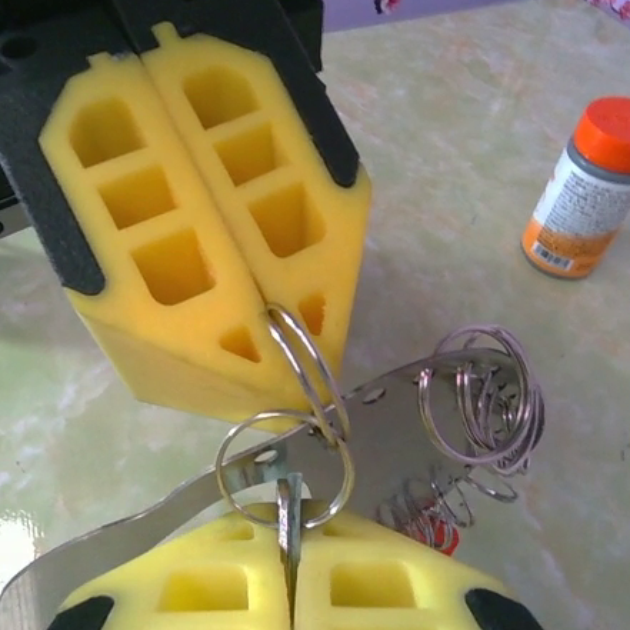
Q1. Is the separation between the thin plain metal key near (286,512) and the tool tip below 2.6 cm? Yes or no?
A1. yes

